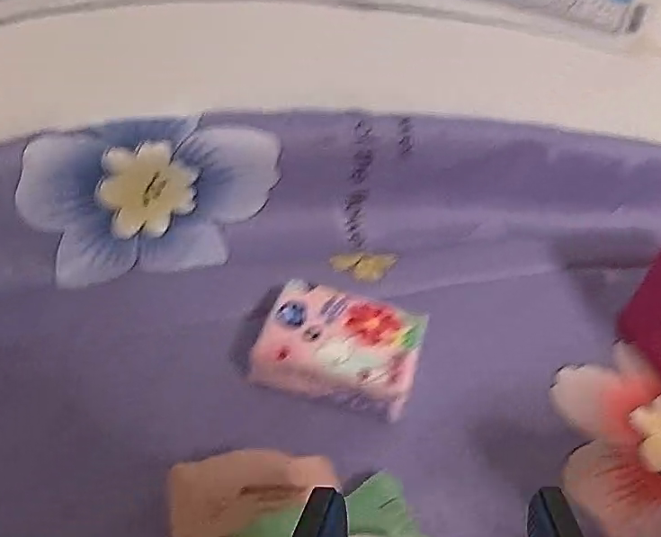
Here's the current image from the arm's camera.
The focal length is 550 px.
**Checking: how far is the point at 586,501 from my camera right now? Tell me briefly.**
About 224 millimeters.

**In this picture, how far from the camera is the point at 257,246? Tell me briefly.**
Maybe 359 millimeters.

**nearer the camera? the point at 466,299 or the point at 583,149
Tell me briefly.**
Closer: the point at 466,299

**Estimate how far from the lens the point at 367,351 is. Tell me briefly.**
Close to 252 millimeters.

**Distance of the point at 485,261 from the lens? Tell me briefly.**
Roughly 353 millimeters.

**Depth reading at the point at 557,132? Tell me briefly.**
Somewhere near 420 millimeters.

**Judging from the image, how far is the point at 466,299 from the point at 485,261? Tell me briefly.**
Around 41 millimeters, point to point.

